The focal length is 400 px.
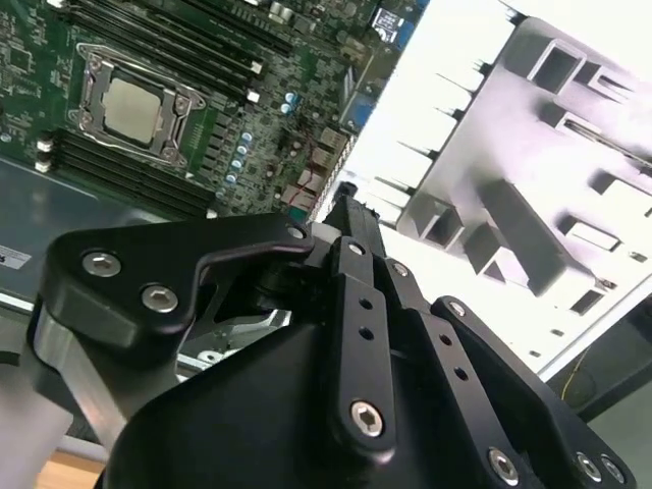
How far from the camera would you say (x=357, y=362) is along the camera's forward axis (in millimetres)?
74

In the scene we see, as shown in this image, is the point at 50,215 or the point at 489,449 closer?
the point at 489,449

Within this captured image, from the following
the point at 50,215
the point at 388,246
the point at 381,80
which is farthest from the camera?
the point at 388,246

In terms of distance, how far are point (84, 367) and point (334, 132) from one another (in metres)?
0.276

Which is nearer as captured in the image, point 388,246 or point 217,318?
point 217,318

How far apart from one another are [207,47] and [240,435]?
1.015ft

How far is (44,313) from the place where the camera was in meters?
0.073

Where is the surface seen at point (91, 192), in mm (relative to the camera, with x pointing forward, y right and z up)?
(368, -215, 46)

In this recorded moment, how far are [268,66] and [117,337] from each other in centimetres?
28.6

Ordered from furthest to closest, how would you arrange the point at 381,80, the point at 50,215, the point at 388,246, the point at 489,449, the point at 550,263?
1. the point at 388,246
2. the point at 50,215
3. the point at 550,263
4. the point at 381,80
5. the point at 489,449

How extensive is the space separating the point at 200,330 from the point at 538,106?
33.7cm

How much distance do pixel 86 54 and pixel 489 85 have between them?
0.318m

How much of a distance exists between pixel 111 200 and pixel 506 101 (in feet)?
1.176

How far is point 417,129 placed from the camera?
1.144 ft

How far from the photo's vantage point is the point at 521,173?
1.178 ft

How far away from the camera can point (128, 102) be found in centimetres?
32.1

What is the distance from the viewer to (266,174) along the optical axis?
1.172ft

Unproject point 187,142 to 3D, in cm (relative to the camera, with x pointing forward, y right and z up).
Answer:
(34.3, -11.7, 8.6)

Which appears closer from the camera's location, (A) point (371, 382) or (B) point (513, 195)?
(A) point (371, 382)

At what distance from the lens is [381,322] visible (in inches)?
3.56

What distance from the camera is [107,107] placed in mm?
324

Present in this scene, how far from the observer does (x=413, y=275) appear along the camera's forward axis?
127 millimetres

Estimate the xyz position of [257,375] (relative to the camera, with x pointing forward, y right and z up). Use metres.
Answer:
(0.070, -0.012, -0.023)
